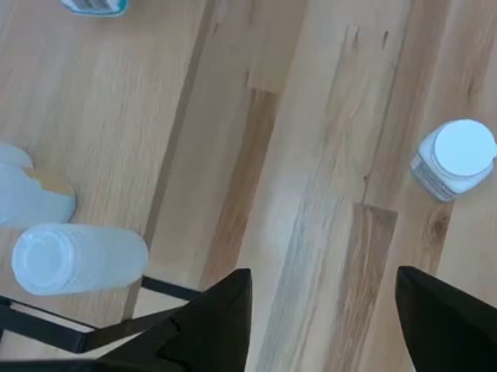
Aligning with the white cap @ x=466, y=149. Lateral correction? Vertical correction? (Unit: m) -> 0.110 to the right; 0.011 up
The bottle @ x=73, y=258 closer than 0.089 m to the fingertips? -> No.
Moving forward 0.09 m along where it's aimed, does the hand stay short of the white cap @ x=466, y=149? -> Yes.
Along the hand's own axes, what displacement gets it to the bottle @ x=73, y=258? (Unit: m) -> 0.109 to the left; 0.022 down; 0.063 forward
